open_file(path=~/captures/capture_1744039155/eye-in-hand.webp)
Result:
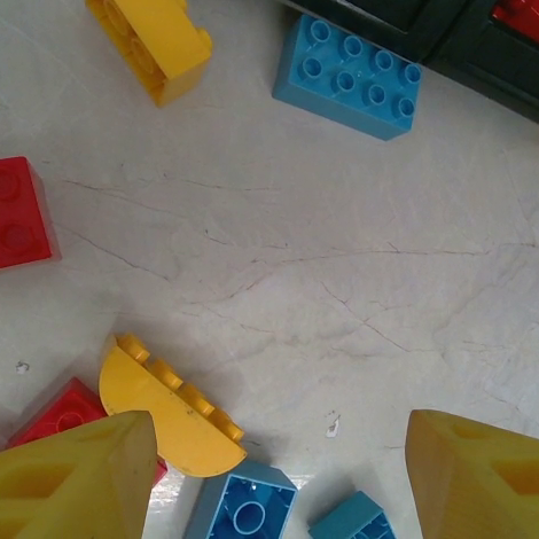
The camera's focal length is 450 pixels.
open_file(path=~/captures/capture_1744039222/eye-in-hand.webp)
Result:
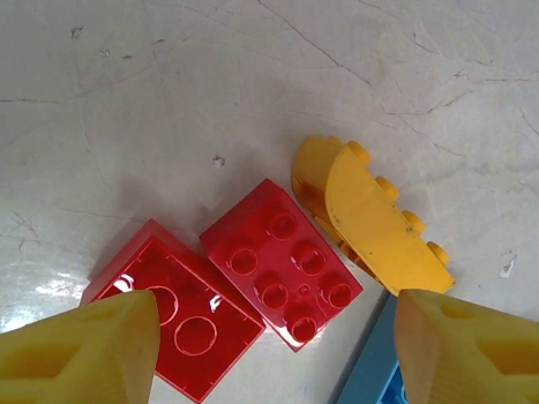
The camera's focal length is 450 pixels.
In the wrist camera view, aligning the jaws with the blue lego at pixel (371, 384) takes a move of four centimetres to the right and eight centimetres down.
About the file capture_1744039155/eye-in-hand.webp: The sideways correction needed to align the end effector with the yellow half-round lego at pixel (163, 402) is four centimetres to the left.
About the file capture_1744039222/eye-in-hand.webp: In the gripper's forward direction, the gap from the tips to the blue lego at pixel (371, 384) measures four centimetres.
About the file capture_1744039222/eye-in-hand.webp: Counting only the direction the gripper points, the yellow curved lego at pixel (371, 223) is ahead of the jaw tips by five centimetres.
